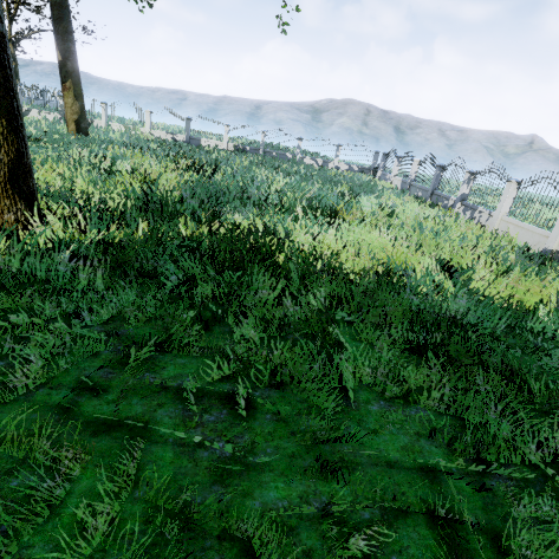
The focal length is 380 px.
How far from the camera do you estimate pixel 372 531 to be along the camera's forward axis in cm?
266

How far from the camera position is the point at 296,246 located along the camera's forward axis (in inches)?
357

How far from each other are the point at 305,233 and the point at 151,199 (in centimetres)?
419

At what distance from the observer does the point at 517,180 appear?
14.6 meters

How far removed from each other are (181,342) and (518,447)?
12.2 ft

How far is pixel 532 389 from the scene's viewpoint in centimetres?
494

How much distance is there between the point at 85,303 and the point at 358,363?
143 inches

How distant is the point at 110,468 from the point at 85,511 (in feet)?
1.17

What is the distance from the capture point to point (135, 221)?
8605 millimetres

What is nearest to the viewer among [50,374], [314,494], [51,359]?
[314,494]

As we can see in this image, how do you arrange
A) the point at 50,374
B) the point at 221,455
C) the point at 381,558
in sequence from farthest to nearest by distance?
1. the point at 50,374
2. the point at 221,455
3. the point at 381,558

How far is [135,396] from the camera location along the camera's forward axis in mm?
3518

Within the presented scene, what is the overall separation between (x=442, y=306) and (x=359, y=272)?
1.60 meters

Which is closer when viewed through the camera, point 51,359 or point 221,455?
point 221,455

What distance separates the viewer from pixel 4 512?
231 cm

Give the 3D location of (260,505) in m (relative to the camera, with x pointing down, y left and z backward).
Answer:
(1.67, 0.14, -2.69)

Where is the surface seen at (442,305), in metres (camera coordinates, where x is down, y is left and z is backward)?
(0.49, -2.92, -6.86)

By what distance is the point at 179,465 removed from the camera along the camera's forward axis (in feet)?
9.49

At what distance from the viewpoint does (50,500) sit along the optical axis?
2.44 m

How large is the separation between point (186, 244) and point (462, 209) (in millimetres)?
14578

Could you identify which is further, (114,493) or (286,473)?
(286,473)

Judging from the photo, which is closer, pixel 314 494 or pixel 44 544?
pixel 44 544

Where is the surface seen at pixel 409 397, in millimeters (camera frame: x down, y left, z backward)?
(1330, -1446, -4197)
